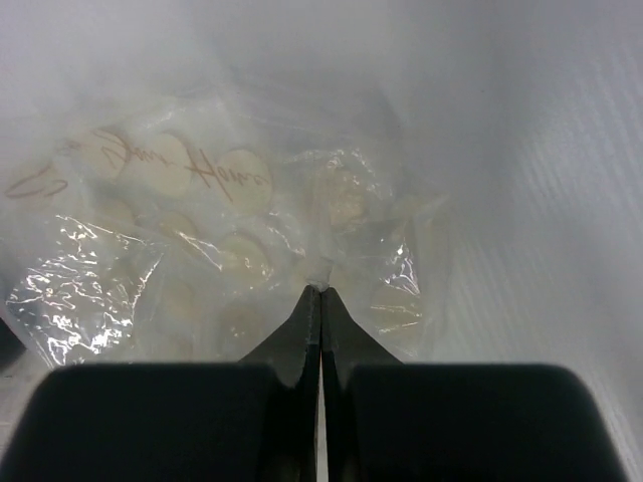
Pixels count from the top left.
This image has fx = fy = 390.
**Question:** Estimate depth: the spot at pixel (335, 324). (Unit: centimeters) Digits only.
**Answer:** 10.3

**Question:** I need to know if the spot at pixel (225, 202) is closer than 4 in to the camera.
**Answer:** no

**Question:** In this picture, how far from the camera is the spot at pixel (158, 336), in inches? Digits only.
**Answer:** 8.3

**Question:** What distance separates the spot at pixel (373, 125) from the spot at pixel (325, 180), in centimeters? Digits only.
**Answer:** 3.0

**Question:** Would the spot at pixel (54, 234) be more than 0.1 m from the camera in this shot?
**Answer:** yes

